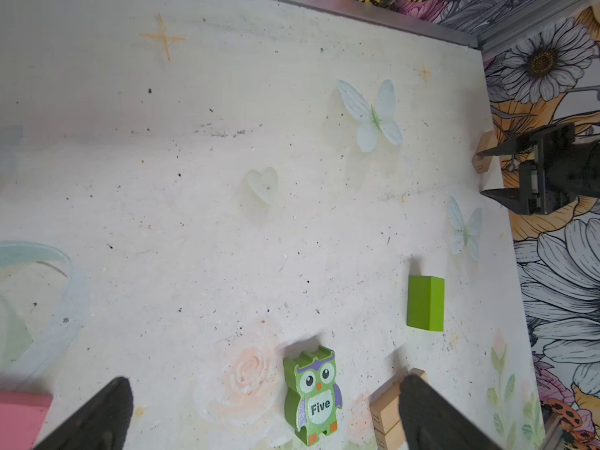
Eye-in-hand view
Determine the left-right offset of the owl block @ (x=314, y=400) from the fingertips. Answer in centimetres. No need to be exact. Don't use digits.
Four centimetres to the right
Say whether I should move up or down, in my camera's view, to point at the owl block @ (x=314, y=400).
Down
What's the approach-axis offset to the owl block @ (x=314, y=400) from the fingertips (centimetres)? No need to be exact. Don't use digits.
Ten centimetres
